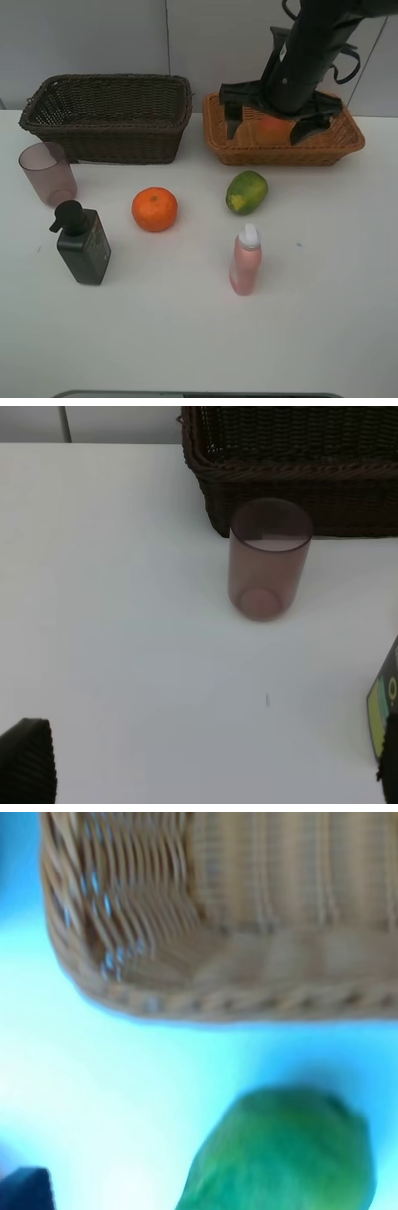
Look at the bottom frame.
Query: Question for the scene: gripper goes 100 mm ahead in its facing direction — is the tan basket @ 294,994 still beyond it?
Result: no
